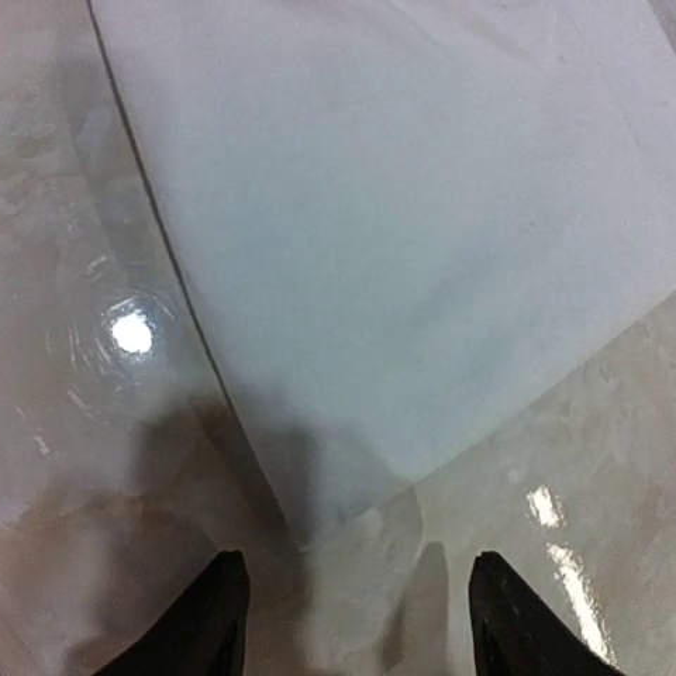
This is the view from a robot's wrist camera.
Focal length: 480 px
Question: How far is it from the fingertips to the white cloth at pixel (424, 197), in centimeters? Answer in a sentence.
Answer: Distance from the claw tips to the white cloth is estimated at 9.7 cm.

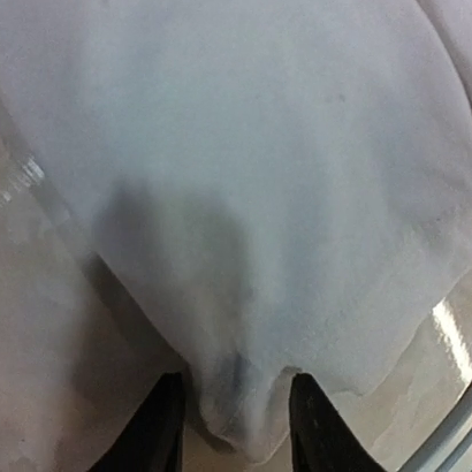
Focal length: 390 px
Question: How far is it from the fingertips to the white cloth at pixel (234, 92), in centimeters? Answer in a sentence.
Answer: Distance from the claw tips to the white cloth at pixel (234, 92) is estimated at 8.1 cm.

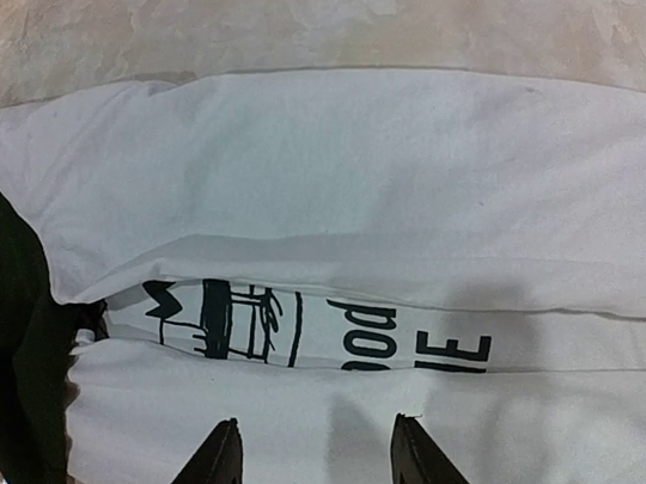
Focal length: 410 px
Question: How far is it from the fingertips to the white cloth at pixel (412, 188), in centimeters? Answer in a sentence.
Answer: Distance from the claw tips to the white cloth at pixel (412, 188) is estimated at 10.8 cm.

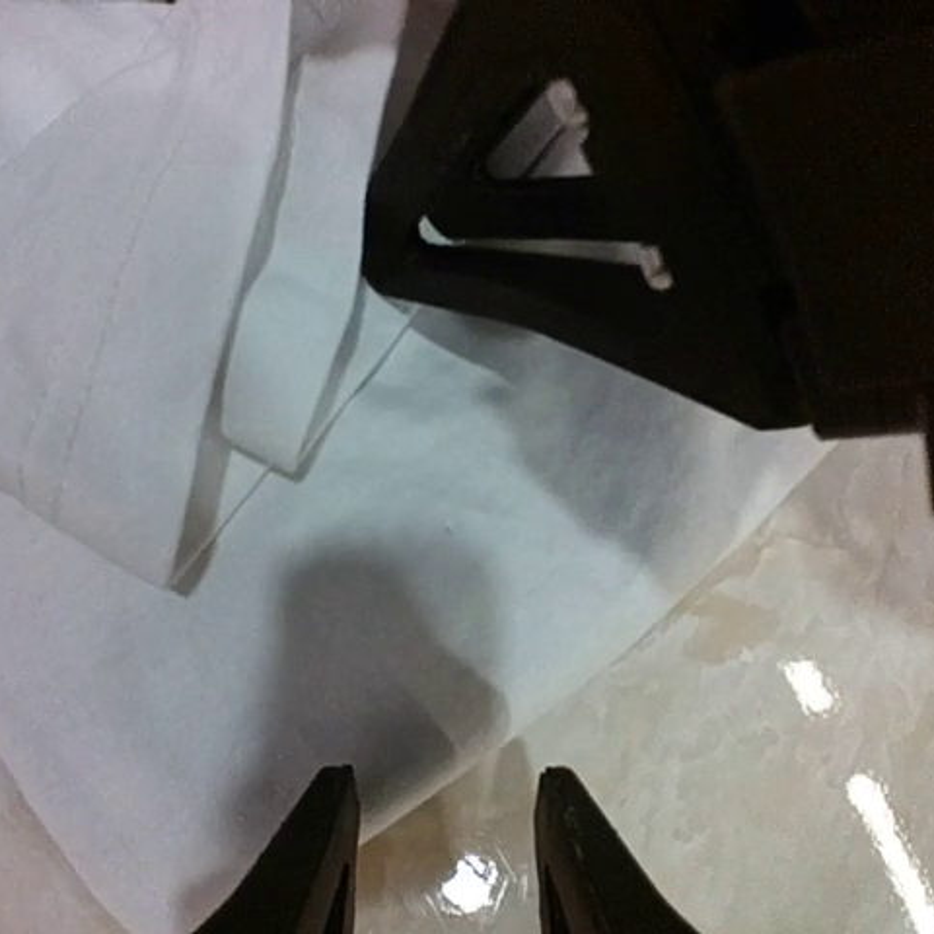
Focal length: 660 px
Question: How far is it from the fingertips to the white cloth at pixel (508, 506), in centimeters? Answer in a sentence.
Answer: Distance from the claw tips to the white cloth at pixel (508, 506) is estimated at 5.1 cm.

